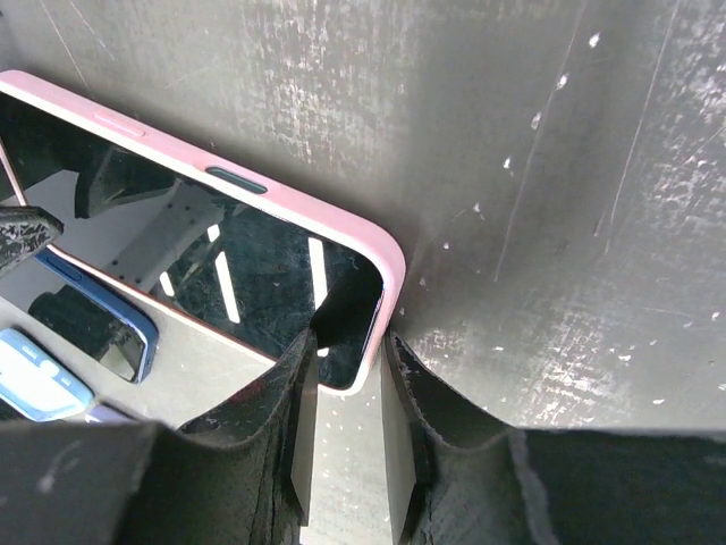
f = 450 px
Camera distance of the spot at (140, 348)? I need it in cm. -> Estimated at 21.9 cm.
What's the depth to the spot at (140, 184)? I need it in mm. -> The depth is 137 mm.
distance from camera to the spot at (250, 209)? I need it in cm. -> The spot at (250, 209) sits about 12.4 cm away.
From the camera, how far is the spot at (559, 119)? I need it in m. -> It's 0.089 m away.
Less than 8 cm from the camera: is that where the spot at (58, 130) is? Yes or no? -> no
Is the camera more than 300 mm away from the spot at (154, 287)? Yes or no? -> no
